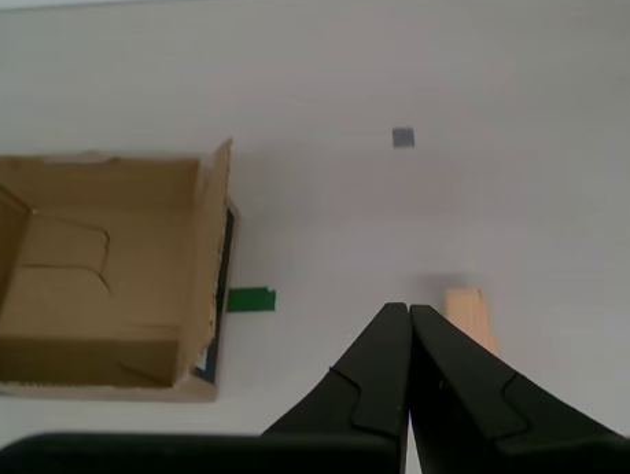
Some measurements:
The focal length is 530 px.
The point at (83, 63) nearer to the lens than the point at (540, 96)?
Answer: No.
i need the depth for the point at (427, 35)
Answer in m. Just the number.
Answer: 0.673
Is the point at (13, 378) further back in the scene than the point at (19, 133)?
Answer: No.
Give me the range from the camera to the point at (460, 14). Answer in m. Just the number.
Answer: 0.682
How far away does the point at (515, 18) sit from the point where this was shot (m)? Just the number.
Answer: 0.667
